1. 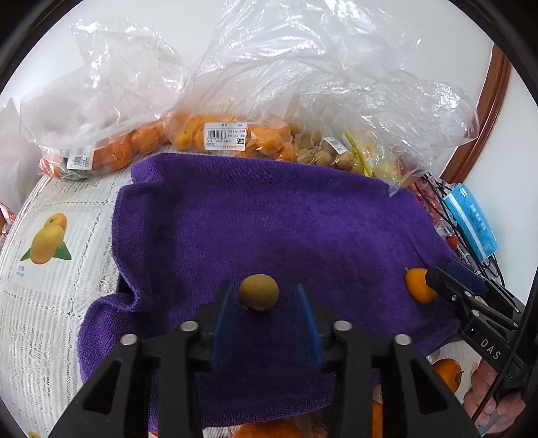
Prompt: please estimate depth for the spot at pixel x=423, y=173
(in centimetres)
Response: 17.3 centimeters

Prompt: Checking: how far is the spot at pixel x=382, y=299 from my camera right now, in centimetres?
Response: 16.3 centimeters

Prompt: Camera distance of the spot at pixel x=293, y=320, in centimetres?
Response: 13.9 centimeters

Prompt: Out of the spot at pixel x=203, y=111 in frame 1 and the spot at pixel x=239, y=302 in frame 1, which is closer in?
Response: the spot at pixel x=239, y=302 in frame 1

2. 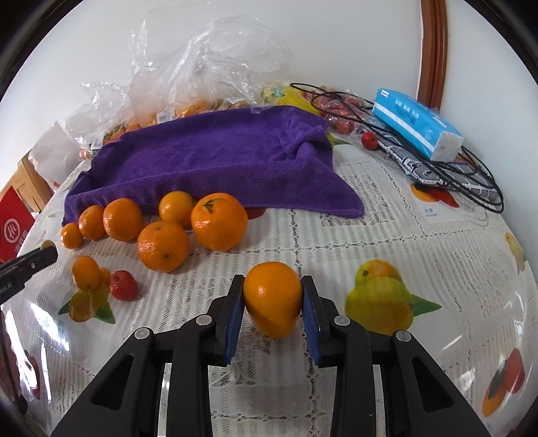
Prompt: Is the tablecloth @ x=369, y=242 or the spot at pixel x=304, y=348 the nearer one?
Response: the spot at pixel x=304, y=348

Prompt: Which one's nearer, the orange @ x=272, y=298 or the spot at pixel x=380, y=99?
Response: the orange @ x=272, y=298

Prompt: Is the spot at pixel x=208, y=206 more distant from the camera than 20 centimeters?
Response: no

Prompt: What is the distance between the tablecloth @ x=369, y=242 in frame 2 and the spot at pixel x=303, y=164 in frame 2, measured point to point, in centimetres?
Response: 8.5 centimeters

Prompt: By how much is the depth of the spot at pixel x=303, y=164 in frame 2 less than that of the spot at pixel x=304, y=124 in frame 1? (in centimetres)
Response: 8.4 centimeters

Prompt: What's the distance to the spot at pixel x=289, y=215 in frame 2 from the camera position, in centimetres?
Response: 18.3 centimeters

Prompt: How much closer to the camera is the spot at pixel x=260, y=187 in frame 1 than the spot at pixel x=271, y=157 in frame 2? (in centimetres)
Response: 3.3 centimeters

